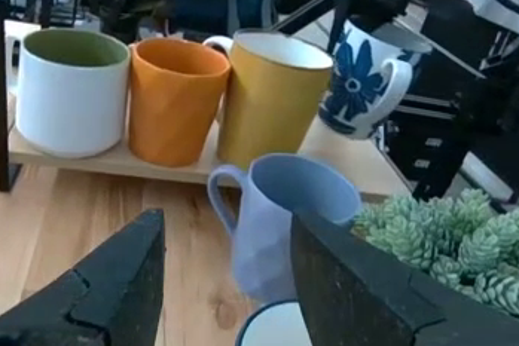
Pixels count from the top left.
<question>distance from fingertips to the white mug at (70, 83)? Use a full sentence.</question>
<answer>Measured at the fingertips, my distance to the white mug at (70, 83) is 30.8 cm.</answer>
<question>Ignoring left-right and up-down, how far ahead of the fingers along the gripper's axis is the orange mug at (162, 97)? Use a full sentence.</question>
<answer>The gripper's remaining advance to be level with the orange mug at (162, 97) is 30.1 cm.</answer>
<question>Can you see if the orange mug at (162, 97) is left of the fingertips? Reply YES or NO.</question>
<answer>YES</answer>
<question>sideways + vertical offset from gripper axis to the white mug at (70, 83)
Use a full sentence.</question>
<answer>The sideways and vertical offset from the gripper's axis to the white mug at (70, 83) is 10.8 cm left and 2.8 cm down.</answer>
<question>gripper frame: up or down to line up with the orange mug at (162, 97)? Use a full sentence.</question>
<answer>For pointing at the orange mug at (162, 97), the required vertical shift in the gripper's frame is down.</answer>
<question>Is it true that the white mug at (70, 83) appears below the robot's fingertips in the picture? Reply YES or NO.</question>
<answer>NO.</answer>
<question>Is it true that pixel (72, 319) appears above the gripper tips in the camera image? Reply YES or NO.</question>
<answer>NO.</answer>
